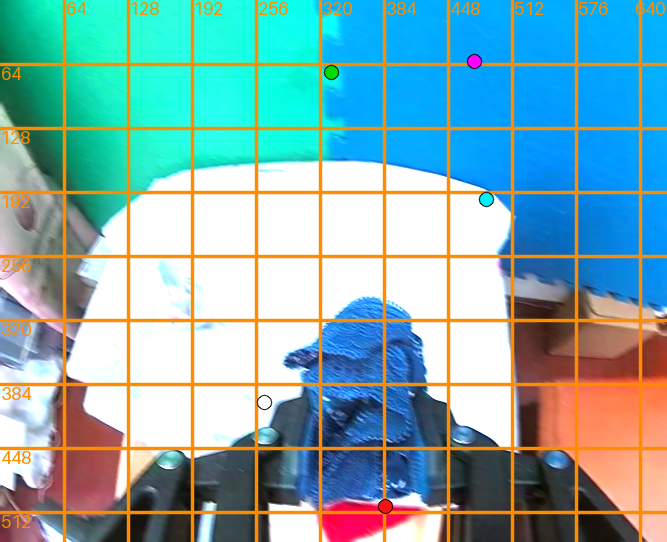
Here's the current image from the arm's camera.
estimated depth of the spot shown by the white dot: 27.2 cm
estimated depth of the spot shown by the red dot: 29.5 cm
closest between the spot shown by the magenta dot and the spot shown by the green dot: the spot shown by the magenta dot
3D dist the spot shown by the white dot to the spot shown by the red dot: 19.6 cm
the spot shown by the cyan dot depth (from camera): 41.7 cm
